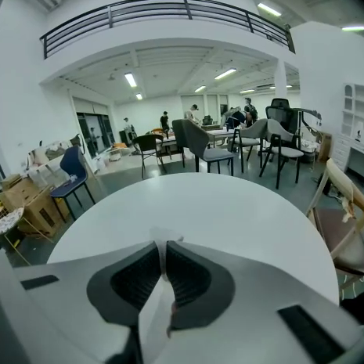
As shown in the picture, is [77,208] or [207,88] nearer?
[77,208]

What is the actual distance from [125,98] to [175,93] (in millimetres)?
2506

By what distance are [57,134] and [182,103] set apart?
559.2cm

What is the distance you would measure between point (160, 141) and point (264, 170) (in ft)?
6.125

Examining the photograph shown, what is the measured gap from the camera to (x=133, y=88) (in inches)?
161.25

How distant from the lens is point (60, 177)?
1.523 m

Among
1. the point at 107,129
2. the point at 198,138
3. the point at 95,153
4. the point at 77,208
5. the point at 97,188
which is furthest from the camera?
the point at 107,129

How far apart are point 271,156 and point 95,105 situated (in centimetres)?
656.3

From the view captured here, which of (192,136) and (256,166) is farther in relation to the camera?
(256,166)

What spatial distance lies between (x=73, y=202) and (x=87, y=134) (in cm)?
333.2

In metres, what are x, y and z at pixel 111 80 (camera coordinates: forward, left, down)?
(2.936, 2.322, -3.587)

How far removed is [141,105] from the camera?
517.8cm

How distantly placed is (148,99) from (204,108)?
9.719ft

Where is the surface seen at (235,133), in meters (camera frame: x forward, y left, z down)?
(1.731, -0.837, -0.742)

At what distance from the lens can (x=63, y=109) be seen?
1.844m

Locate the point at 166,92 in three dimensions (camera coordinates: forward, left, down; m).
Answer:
(5.058, 0.606, -4.491)

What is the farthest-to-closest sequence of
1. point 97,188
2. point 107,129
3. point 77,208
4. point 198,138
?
1. point 107,129
2. point 97,188
3. point 77,208
4. point 198,138

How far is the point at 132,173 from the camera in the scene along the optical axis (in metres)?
2.249

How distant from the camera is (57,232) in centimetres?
91.6

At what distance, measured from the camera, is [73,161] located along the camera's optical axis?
3.514 ft

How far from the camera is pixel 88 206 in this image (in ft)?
4.545

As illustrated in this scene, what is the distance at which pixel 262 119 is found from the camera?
4.529ft

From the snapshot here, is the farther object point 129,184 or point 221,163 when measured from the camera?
point 221,163
